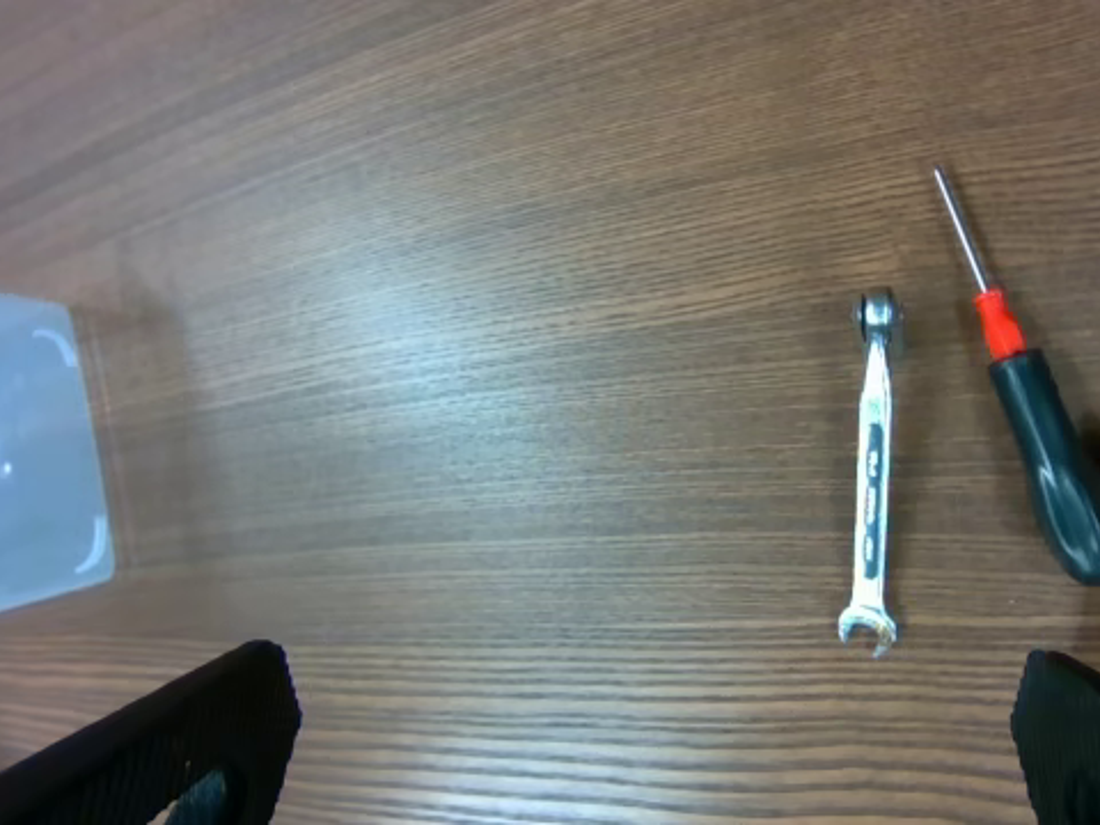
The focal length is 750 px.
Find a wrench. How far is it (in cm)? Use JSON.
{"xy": [876, 312], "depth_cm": 23.8}
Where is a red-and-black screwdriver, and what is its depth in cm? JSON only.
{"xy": [1080, 519], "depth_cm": 23.1}
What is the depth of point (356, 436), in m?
0.35
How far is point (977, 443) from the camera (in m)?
0.26
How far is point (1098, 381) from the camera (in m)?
0.25
